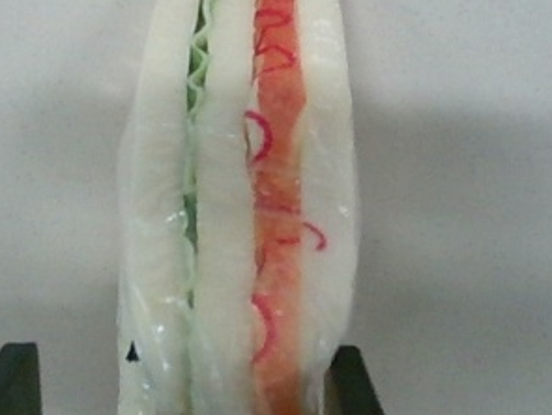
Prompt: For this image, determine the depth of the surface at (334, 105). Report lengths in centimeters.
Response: 16.0cm

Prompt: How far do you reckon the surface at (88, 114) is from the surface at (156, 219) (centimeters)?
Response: 7.1cm

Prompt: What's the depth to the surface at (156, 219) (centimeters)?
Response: 15.2cm

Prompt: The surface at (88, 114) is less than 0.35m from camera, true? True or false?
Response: True

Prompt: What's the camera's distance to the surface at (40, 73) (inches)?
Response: 8.1in

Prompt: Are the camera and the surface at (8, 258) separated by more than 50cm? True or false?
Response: False

